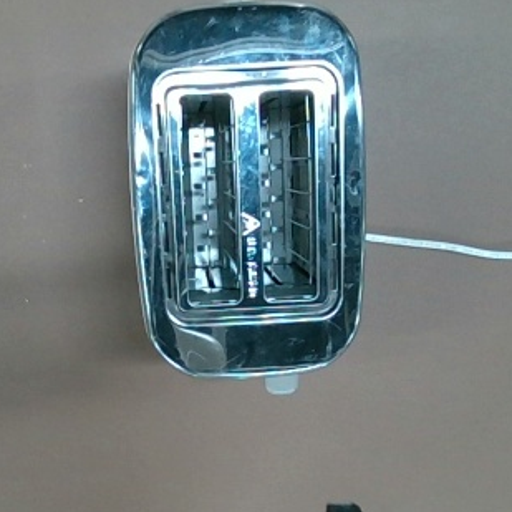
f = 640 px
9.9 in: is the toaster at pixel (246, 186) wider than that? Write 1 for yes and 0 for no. 0
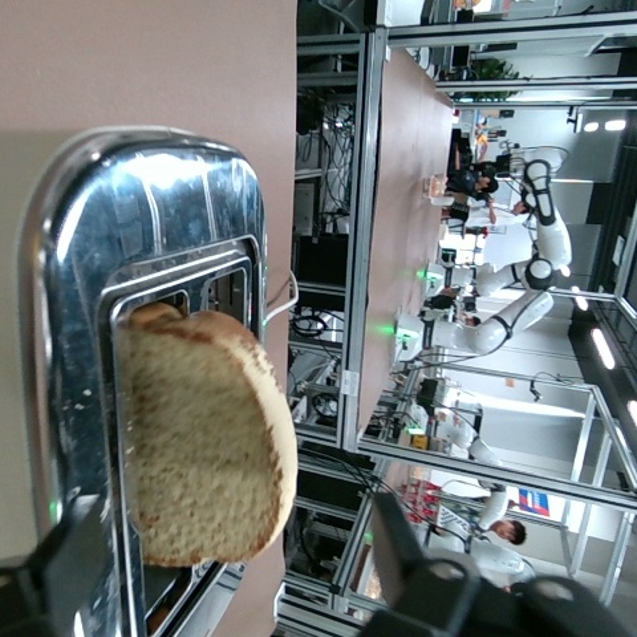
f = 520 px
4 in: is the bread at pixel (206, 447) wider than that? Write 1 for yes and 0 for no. 0
